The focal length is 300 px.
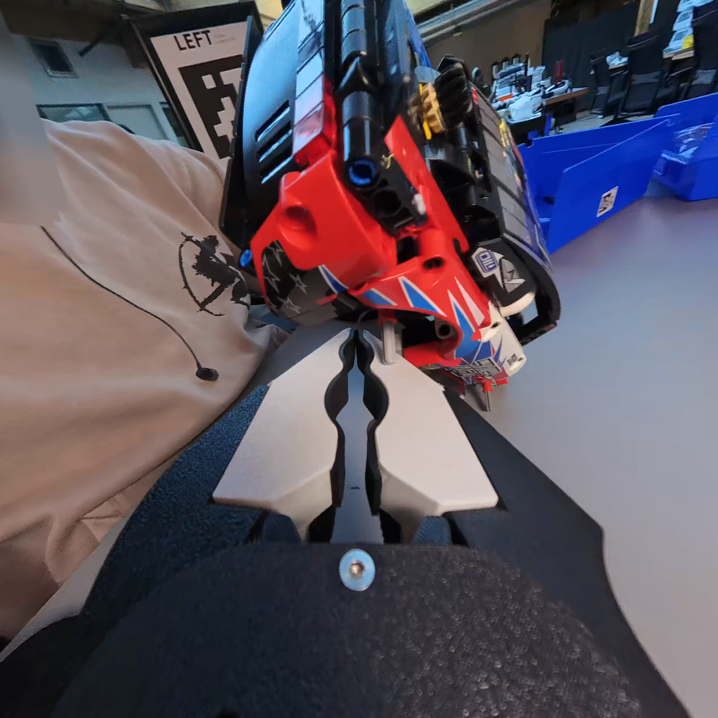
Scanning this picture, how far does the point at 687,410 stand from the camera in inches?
7.51

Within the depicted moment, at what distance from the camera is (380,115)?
0.082 m

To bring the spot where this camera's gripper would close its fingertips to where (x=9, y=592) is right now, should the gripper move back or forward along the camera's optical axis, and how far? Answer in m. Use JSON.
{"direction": "forward", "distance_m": 0.077}

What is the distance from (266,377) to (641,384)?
0.331 m

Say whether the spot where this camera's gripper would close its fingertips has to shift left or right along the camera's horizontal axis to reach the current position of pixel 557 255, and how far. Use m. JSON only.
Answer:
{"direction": "right", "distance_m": 0.261}

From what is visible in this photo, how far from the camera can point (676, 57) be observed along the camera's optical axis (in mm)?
3165

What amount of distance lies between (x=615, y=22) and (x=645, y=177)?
728.3 centimetres

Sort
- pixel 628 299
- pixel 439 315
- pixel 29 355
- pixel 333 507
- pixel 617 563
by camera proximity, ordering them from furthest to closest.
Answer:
pixel 628 299, pixel 29 355, pixel 333 507, pixel 617 563, pixel 439 315

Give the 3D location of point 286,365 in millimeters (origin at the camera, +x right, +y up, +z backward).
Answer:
(-85, -7, -352)

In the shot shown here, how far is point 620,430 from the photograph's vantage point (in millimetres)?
191

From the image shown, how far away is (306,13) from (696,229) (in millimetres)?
501

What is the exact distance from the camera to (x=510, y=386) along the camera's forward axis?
0.795 feet

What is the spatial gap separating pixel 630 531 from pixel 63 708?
0.686ft

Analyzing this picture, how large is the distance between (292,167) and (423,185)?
0.133ft

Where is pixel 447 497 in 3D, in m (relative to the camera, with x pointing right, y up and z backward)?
(0.019, -0.030, -0.064)

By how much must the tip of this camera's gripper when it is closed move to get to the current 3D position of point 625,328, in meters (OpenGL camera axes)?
(0.231, 0.012, -0.109)

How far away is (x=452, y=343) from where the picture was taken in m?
0.132

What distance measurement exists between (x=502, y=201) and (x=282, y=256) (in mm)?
87

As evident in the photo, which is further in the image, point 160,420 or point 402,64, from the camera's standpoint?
point 160,420

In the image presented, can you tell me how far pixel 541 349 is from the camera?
0.267 metres

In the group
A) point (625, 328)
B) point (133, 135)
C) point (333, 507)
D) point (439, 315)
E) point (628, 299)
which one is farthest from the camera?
point (133, 135)

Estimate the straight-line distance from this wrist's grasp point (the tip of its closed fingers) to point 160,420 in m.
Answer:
0.212

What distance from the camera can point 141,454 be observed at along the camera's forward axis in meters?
0.247

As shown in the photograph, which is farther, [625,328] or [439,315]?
[625,328]

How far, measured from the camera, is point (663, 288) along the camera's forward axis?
290mm

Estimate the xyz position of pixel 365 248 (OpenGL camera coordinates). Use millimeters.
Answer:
(2, 33, -89)

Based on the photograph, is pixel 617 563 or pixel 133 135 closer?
pixel 617 563
